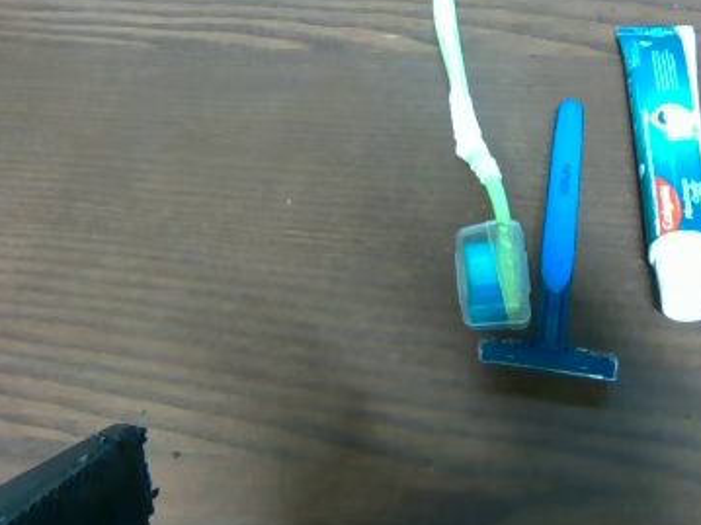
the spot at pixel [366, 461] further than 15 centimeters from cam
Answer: Yes
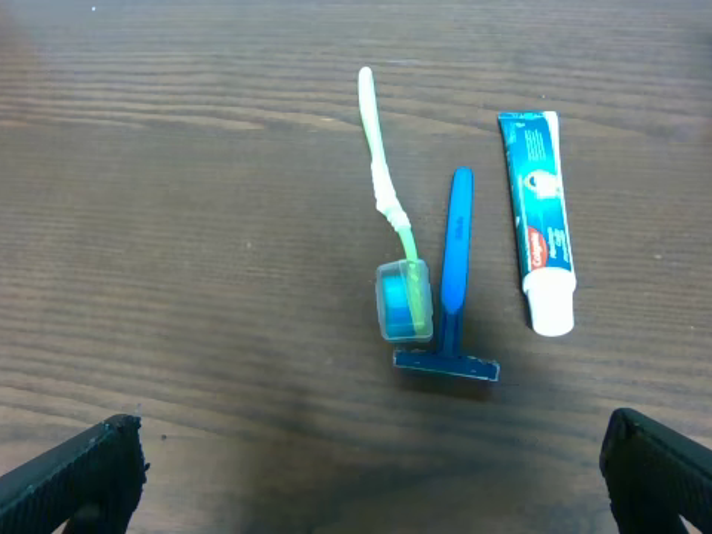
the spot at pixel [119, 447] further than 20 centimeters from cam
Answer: No
